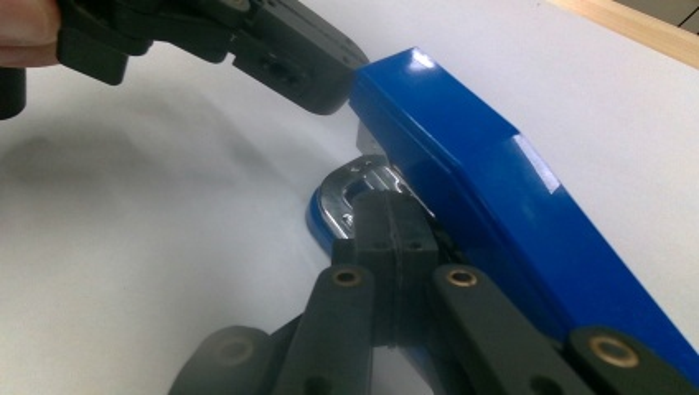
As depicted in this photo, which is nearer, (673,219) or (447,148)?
(447,148)

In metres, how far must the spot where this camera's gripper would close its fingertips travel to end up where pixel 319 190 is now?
0.027

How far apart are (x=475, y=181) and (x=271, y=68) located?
2.85 inches

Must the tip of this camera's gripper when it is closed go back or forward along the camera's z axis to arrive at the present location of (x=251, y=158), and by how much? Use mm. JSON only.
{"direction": "forward", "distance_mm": 43}

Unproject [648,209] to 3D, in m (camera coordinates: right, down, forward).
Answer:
(0.123, 0.005, 0.146)

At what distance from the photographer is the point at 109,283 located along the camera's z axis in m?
0.120

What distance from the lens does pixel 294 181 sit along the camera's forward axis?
14.8 cm

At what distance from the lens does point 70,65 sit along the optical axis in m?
0.105

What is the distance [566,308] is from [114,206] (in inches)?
5.96

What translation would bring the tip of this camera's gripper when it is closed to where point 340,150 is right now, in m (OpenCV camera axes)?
(-0.013, -0.027, 0.047)

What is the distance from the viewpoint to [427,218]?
84 mm

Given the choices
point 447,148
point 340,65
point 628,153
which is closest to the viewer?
point 447,148

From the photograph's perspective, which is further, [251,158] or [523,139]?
[251,158]

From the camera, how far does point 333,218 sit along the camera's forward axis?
122mm

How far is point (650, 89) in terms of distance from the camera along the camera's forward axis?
0.639 feet

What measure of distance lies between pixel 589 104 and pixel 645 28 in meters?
0.165

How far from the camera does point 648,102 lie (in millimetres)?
188

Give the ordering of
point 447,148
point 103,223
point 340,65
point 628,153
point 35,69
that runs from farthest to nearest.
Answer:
1. point 35,69
2. point 628,153
3. point 103,223
4. point 340,65
5. point 447,148

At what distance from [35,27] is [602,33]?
0.934 ft

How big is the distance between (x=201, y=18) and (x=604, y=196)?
164mm

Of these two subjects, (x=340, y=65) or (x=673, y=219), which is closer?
(x=340, y=65)

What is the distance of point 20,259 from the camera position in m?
0.124

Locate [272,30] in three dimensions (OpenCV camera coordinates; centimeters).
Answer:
(-2.2, -4.9, 10.5)

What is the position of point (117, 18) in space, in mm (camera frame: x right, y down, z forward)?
(-56, -43, 86)

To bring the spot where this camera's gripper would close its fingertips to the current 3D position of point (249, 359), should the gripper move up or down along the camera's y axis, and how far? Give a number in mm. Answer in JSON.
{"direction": "down", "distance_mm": 16}

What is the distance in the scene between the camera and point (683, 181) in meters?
0.156

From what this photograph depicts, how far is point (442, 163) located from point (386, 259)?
2.9 centimetres
